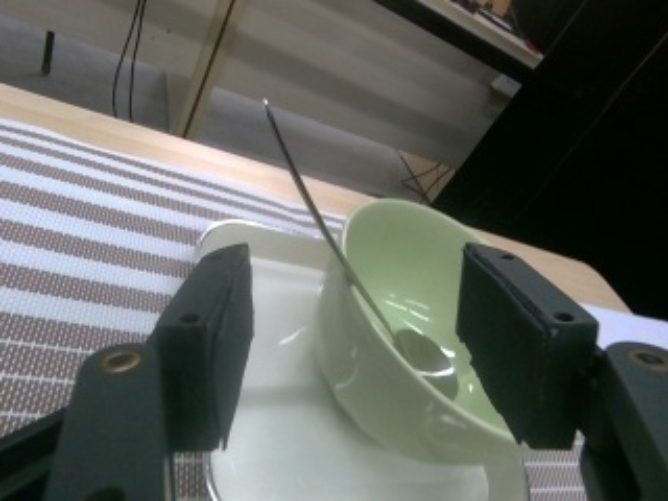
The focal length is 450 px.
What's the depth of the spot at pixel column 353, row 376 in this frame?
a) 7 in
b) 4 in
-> a
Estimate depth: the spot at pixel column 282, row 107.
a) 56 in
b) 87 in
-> a
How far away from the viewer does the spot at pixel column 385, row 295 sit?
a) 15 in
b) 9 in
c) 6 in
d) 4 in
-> b
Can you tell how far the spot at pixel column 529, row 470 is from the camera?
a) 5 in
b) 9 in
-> b
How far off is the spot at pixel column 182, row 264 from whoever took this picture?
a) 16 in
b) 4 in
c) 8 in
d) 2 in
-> c
